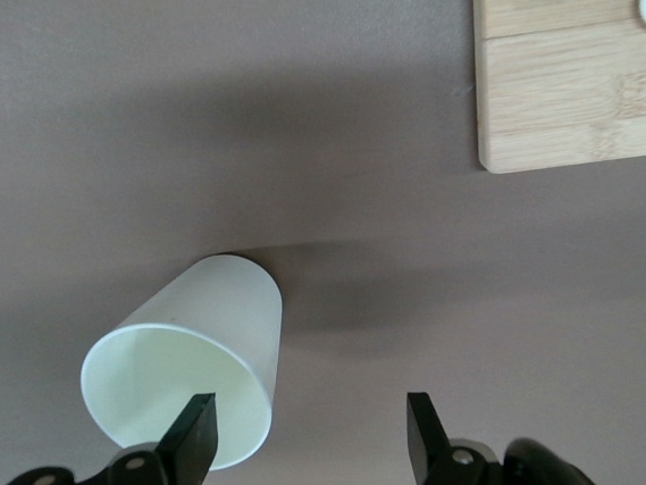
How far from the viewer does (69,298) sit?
0.26 meters

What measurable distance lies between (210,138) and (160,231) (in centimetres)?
5.9

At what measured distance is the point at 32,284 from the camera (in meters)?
0.25

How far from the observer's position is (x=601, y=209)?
207mm

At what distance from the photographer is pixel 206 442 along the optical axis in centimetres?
14.5

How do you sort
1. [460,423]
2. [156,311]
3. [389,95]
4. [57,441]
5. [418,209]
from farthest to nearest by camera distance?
[57,441] > [460,423] > [418,209] > [389,95] > [156,311]

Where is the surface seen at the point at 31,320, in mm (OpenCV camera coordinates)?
(-174, 47, 265)

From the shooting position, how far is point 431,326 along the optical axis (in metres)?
0.24

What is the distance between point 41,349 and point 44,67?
0.17 metres

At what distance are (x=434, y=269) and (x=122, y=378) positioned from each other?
0.514 feet

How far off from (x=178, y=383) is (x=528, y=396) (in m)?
0.20

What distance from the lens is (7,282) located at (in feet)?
0.84

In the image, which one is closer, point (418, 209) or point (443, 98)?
point (443, 98)

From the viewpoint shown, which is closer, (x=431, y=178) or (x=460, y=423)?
(x=431, y=178)

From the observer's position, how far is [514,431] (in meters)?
0.27

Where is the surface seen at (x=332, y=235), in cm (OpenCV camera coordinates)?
(0.5, -0.3, 22.6)

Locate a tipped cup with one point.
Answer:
[190,366]

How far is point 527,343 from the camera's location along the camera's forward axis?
0.24 m
